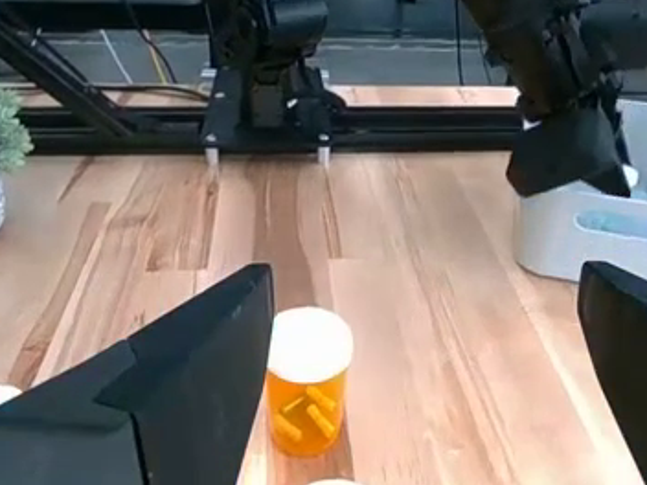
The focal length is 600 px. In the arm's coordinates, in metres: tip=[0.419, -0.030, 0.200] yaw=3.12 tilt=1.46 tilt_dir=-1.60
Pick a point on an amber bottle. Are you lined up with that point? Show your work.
Amber bottle: pixel (307, 388)
Where the gripper would land if it went straight down: below the picture
Offset right in the picture ~ -0.035 m
Offset up in the picture ~ 0.116 m
Picture right, in the arm's axes = (cos(yaw), sin(yaw)) = (cos(3.12), sin(3.12)) = (-1.000, 0.022)
Picture up, in the arm's axes = (-sin(yaw), cos(yaw)) = (-0.022, -1.000)
Move = offset right * picture right + offset up * picture up = -0.035 * (-1.000, 0.022) + 0.116 * (-0.022, -1.000) = (0.032, -0.117) m
Target = tip + move = (0.419, -0.030) + (0.032, -0.117) = (0.451, -0.147) m
Distance to move = sqrt(0.032**2 + (-0.117)**2) = 0.121 m
Lined up (within 0.02 m)? 0.121 >= 0.02, so no
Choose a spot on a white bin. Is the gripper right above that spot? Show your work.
White bin: pixel (614, 223)
Where the gripper would land if it went straight down: below the picture
Offset right in the picture ~ 0.160 m
Offset up in the picture ~ 0.267 m
Picture right, in the arm's axes = (cos(yaw), sin(yaw)) = (cos(3.12), sin(3.12)) = (-1.000, 0.022)
Picture up, in the arm's axes = (-sin(yaw), cos(yaw)) = (-0.022, -1.000)
Move = offset right * picture right + offset up * picture up = 0.160 * (-1.000, 0.022) + 0.267 * (-0.022, -1.000) = (-0.166, -0.263) m
Target = tip + move = (0.419, -0.030) + (-0.166, -0.263) = (0.253, -0.293) m
Distance to move = sqrt((-0.166)**2 + (-0.263)**2) = 0.311 m
Lined up (within 0.02 m)? 0.311 >= 0.02, so no
